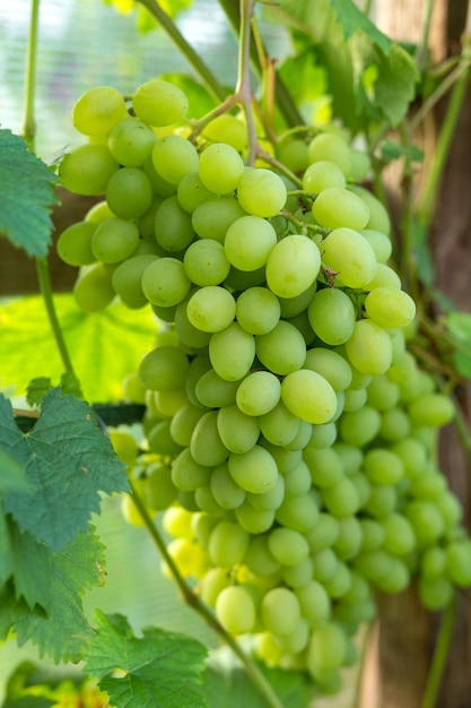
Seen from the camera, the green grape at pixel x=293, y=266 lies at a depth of 40 cm.
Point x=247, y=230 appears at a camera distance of 41 cm.
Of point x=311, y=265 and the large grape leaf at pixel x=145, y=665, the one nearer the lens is point x=311, y=265.
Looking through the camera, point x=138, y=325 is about 60 cm away.
